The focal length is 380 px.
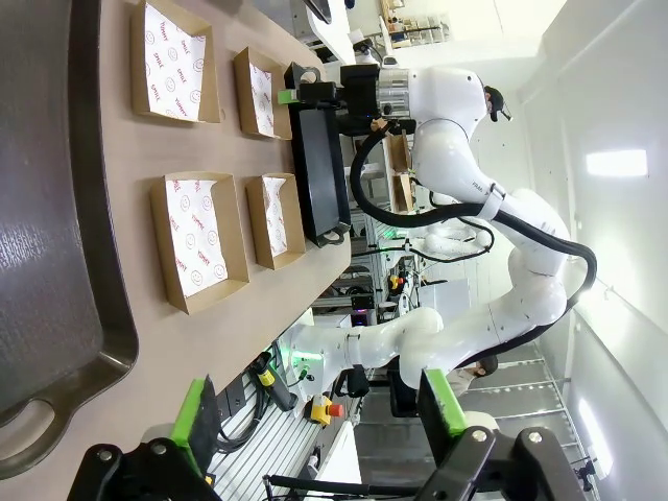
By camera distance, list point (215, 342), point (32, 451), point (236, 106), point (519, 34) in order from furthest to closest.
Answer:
point (519, 34)
point (236, 106)
point (215, 342)
point (32, 451)

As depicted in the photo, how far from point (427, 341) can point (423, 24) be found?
4406 millimetres

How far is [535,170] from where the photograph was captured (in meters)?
4.339

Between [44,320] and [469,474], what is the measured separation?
293mm

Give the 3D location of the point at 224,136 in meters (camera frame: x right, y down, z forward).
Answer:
(-0.148, -0.176, 0.515)

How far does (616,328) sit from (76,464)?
370.3 centimetres

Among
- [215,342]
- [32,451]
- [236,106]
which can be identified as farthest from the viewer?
[236,106]

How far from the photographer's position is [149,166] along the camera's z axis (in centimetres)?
36.5

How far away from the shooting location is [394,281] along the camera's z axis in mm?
2715

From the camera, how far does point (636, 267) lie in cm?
225.6

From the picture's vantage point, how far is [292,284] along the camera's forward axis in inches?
27.65

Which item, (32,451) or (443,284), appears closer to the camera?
(32,451)

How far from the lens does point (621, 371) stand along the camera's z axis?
255.5 cm

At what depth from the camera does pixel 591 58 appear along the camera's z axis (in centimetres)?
233.4

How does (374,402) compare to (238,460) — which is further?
(374,402)

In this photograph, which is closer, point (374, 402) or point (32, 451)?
point (32, 451)

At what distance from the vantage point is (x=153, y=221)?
1.203 ft

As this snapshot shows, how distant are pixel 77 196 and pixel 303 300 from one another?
0.517 m

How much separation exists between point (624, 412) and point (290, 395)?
328.8 cm

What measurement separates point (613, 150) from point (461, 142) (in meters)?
2.885

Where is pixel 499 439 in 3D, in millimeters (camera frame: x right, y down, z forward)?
(48, 50, 89)

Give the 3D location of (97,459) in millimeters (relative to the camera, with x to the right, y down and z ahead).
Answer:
(-62, 54, 78)

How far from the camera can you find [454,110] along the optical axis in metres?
0.551
